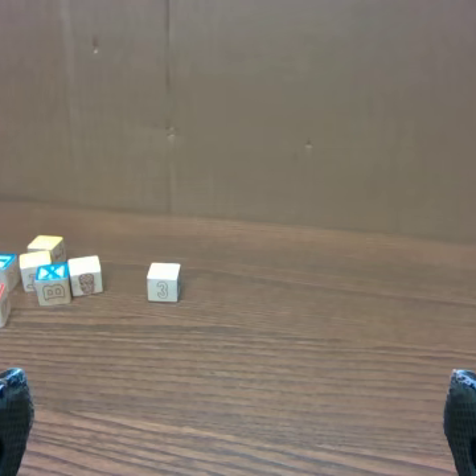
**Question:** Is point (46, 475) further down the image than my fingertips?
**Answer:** Yes.

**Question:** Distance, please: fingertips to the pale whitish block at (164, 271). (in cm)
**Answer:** 35.0 cm.

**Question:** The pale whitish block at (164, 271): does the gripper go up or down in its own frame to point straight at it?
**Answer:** Down.

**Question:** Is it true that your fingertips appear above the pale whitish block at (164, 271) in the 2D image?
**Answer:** No.

